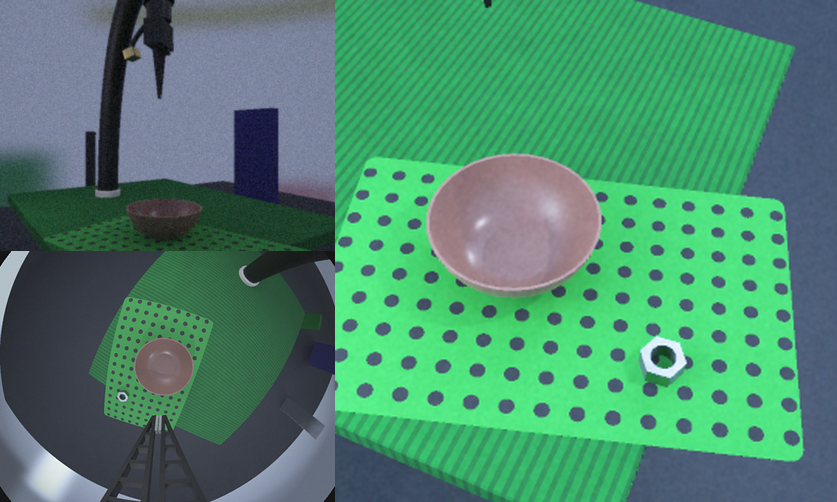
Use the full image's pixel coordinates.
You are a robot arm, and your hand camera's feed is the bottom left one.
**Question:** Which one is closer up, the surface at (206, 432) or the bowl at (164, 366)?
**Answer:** The nearer one is the bowl at (164, 366).

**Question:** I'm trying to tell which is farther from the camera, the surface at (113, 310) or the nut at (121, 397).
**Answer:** The surface at (113, 310) is the farther one.

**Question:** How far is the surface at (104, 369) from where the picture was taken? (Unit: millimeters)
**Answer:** Estimated at 418 mm.

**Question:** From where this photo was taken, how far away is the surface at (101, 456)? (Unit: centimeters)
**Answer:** The camera is 183.5 cm from the surface at (101, 456).

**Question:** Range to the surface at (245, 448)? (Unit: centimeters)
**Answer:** I'd estimate 177.6 cm.

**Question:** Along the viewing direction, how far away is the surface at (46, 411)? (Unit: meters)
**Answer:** Roughly 1.561 m from the viewpoint.

